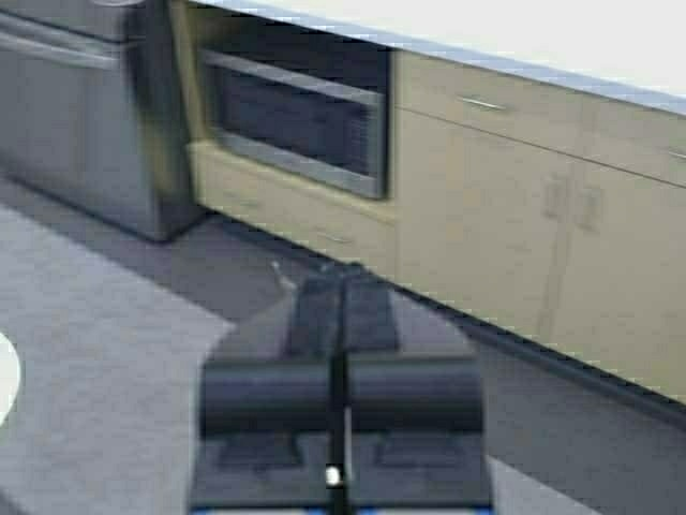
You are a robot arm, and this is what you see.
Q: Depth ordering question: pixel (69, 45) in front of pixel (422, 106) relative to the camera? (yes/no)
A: no
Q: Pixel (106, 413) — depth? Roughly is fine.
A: 1.6 meters
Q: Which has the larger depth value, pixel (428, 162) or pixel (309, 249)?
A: pixel (309, 249)
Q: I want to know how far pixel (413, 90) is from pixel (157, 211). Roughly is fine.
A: 0.9 meters
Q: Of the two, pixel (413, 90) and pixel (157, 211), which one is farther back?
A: pixel (157, 211)
